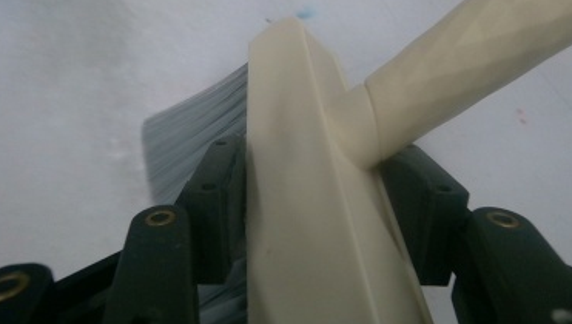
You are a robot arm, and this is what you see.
Please determine how far apart the spot at (509, 13) and the spot at (204, 48) are. Answer in cm. ~15.2 cm
please estimate depth for the spot at (446, 315)
Answer in cm. Close to 14.4 cm.
in the picture how much farther away the spot at (133, 64) is than the spot at (444, 247)
Answer in cm. It's 10.3 cm deeper.
Tell me the distance from the viewpoint to the spot at (520, 232). Answer in cm. Approximately 6.6 cm.
When you look at this picture and think about how far things are from the camera, which would you say is nearer, the spot at (204, 48) or the spot at (509, 13)? The spot at (509, 13), it seems.
how far away is the spot at (435, 187) from the camera in this shot
Answer in cm. It's about 7.5 cm away.
